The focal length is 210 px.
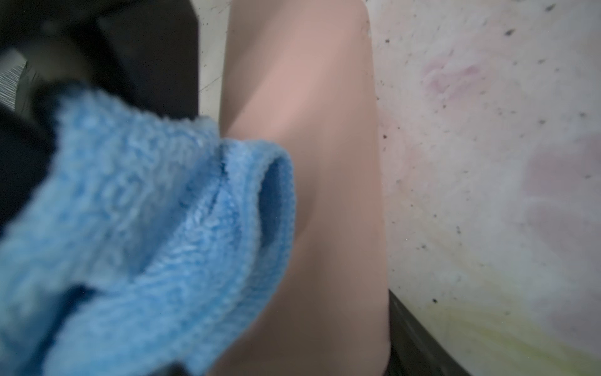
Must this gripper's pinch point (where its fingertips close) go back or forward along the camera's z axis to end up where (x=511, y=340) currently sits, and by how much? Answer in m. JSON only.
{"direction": "back", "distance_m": 0.017}

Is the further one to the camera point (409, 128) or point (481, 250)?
point (409, 128)

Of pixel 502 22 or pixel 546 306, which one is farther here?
pixel 502 22

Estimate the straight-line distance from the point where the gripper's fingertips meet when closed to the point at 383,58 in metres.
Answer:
0.130

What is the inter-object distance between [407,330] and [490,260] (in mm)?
43

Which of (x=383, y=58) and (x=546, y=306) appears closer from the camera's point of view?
(x=546, y=306)

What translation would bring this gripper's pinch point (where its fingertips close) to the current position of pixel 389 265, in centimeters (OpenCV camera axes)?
(4.4, -1.4, 0.6)

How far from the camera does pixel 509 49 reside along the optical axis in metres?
0.094

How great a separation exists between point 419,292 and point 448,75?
9.8cm

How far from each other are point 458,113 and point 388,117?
3.0 centimetres

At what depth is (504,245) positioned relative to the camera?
0.084 m

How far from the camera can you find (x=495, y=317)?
0.081 meters

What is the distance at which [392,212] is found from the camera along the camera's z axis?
0.104m

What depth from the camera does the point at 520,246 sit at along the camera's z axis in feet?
0.268

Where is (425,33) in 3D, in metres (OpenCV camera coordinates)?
(0.069, -0.074, 0.112)

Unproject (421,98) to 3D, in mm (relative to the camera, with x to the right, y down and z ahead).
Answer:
(63, -40, 107)

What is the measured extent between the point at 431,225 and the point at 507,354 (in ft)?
0.158

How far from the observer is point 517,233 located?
82 millimetres

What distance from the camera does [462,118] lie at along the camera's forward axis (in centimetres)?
9.8

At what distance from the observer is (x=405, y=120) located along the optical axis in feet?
0.357

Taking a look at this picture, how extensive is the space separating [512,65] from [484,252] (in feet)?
0.254

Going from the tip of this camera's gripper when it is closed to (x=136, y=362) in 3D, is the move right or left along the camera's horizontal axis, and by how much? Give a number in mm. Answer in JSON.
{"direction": "left", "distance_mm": 32}

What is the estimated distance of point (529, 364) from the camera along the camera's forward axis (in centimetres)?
7.5

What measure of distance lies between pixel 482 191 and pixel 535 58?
57mm

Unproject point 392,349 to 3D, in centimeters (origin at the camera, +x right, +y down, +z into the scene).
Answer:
(4.0, 6.5, 8.8)
